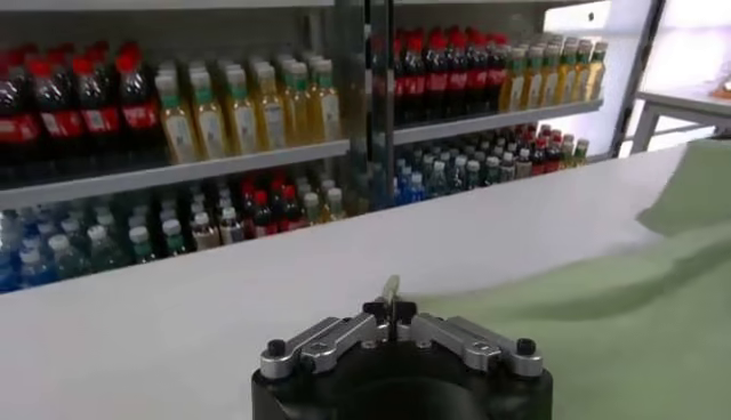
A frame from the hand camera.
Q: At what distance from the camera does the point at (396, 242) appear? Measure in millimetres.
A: 444 mm
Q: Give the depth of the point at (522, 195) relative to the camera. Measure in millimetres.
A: 549 mm
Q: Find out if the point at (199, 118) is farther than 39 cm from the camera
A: yes
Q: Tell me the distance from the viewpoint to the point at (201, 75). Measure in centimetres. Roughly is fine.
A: 84 cm
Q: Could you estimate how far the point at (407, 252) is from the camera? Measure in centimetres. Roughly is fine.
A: 43 cm
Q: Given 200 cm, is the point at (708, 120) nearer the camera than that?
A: yes
